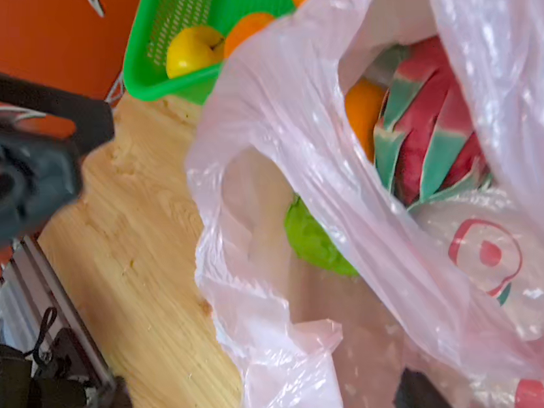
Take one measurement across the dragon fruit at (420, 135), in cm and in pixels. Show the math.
True size ~ 8.4 cm
Edge pixels: (398, 67), (441, 197)
Apparent size = sqrt((441 - 398)**2 + (197 - 67)**2) = 137 px
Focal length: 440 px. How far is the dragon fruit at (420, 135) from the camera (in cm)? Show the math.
Depth = focal length * true size / apparent size = 440 * 8.4 / 137 = 27.0 cm
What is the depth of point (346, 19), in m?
0.15
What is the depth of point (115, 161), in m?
0.61
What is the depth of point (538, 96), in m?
0.11
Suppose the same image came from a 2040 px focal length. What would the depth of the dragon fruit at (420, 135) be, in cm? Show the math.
Depth = focal length * true size / apparent size = 2040 * 8.4 / 137 = 125.1 cm
